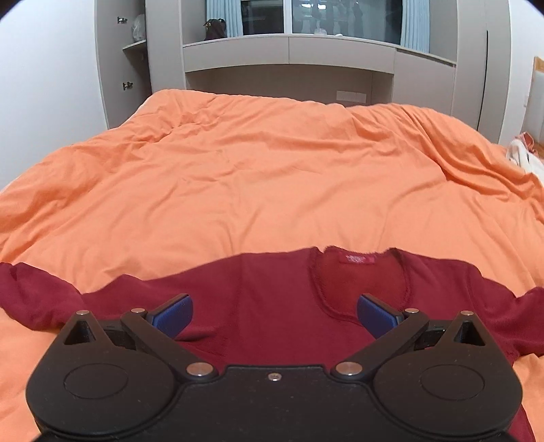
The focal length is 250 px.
1. depth of the surface at column 310, row 22
Answer in mm. Leave out the unit.
1670
2. Is the surface at column 210, row 316 farther from the camera than the surface at column 342, row 51, or is it the other way around?
surface at column 342, row 51
3. Tell me how far into the scene the surface at column 252, row 56 sits, measured from the camera. Answer in mm. Leave out the unit.
1322
4. Range to the surface at column 253, row 330? Answer in mm. Leave out the unit.
280
5. In terms of distance to the camera, which is greater: the surface at column 355, row 281 or the surface at column 459, row 320?
surface at column 355, row 281
